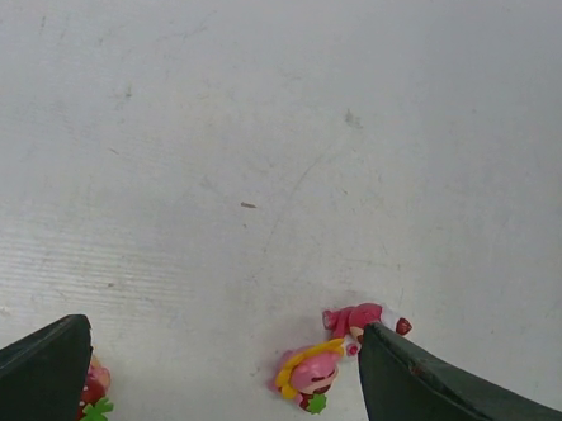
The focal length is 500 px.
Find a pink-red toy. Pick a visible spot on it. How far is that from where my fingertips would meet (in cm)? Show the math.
Where the fingertips would meet: at (222, 330), depth: about 14.9 cm
Pink-red toy: at (348, 323), depth: about 38.5 cm
Ahead = object depth - fingertip depth = 38.5 - 14.9 = 23.6 cm
Right of the fingertips: about 8.9 cm
Down from the fingertips: about 2.2 cm
Straight-line distance = sqrt(ahead^2 + right^2 + down^2) = sqrt(23.6^2 + 8.9^2 + 2.2^2) = 25.3 cm
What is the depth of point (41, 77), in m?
0.358
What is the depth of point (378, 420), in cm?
12.8
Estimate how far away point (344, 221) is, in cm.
42.4
